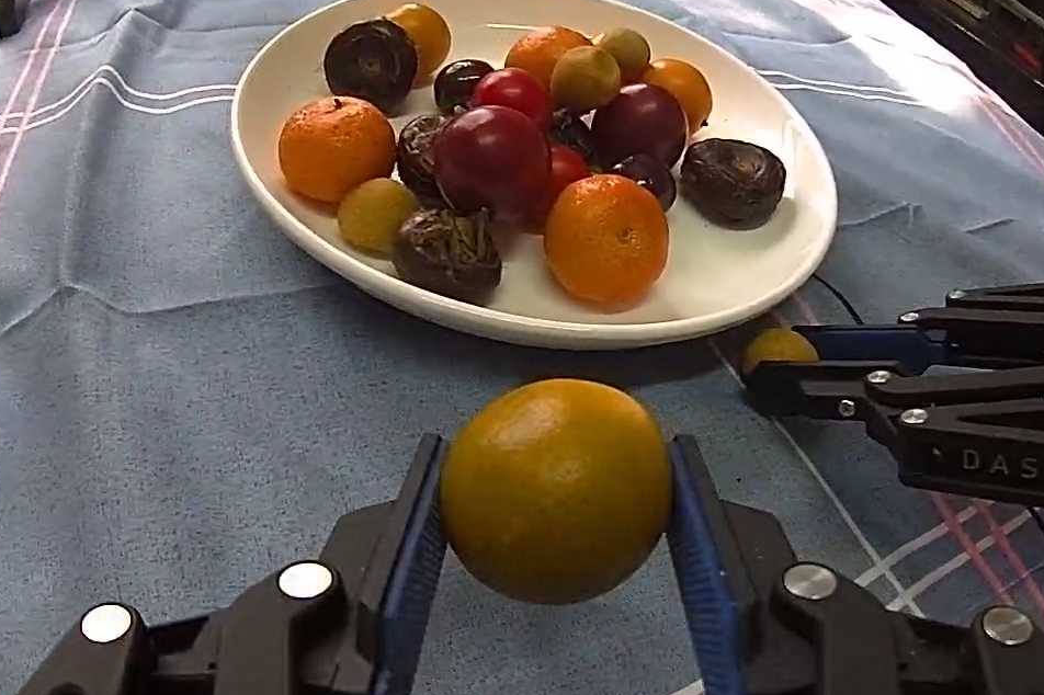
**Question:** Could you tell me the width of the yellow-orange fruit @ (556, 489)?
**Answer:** From the image, the width of the yellow-orange fruit @ (556, 489) is estimated at 3.8cm.

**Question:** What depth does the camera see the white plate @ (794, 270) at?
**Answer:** In this image, the depth of the white plate @ (794, 270) is roughly 22.9cm.

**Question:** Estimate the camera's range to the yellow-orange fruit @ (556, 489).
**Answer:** The camera is separated from the yellow-orange fruit @ (556, 489) by 10.0cm.

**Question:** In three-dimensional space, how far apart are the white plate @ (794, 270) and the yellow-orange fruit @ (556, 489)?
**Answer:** A straight line from the white plate @ (794, 270) to the yellow-orange fruit @ (556, 489) would be 15.9cm long.

